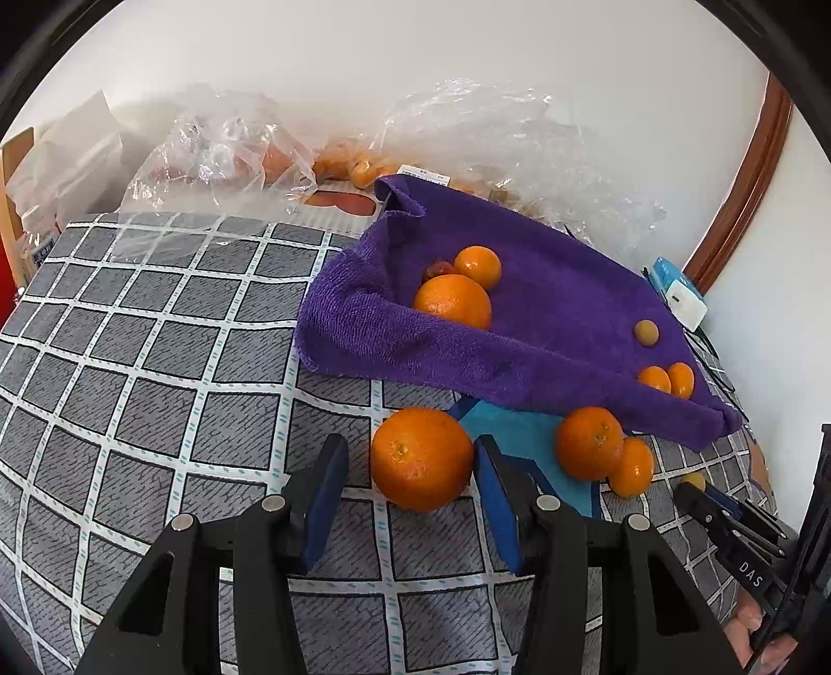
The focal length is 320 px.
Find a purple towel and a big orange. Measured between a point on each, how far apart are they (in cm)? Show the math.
Purple towel: pixel (546, 322), depth ≈ 22.6 cm
Big orange: pixel (422, 457), depth ≈ 10.3 cm
Offset in the image plane ≈ 11.6 cm
Depth offset = 22.6 - 10.3 = 12.3 cm
Distance = √(offset in the image plane² + depth offset²) = √(11.6² + 12.3²) = 16.9 cm
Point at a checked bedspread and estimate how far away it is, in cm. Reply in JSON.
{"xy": [156, 364], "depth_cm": 12.0}
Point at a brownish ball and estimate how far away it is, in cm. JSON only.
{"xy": [647, 332], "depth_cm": 25.6}
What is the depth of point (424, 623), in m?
0.086
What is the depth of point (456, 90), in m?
0.261
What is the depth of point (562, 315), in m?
0.241
